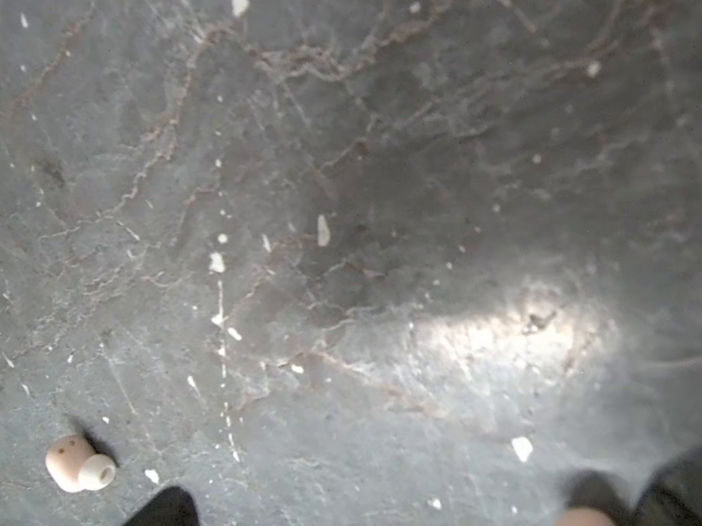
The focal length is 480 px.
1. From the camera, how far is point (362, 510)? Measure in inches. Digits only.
5.5
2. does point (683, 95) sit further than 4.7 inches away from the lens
No.
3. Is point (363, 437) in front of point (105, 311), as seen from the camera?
Yes.
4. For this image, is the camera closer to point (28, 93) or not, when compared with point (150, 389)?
Yes.
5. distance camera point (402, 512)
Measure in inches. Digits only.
5.2
